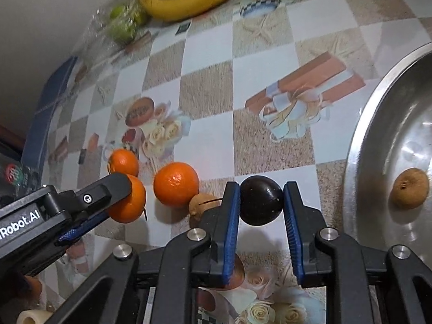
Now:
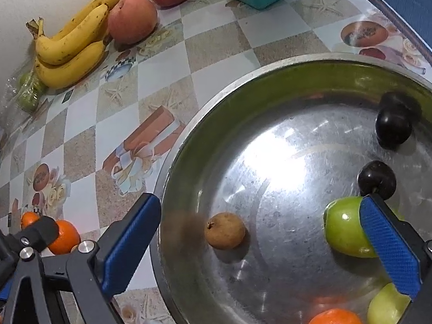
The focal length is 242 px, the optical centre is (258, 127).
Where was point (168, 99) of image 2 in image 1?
[334, 46]
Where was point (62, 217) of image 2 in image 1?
[171, 159]
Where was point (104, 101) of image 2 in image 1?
[244, 36]
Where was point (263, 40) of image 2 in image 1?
[425, 12]
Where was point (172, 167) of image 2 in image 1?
[372, 117]
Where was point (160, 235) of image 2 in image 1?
[356, 190]
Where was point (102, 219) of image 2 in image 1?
[241, 166]
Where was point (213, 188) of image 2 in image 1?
[396, 146]
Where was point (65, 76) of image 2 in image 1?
[182, 7]
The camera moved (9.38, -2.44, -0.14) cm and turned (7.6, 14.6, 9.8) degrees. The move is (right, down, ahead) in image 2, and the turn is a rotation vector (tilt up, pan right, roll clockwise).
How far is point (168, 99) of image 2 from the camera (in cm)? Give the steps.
Same point in image 1: (334, 46)
Lens distortion: too large to triangulate
Estimated depth ≈ 22.7 cm
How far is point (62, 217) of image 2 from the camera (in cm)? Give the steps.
Same point in image 1: (171, 159)
Lens distortion: too large to triangulate
Estimated depth ≈ 19.2 cm
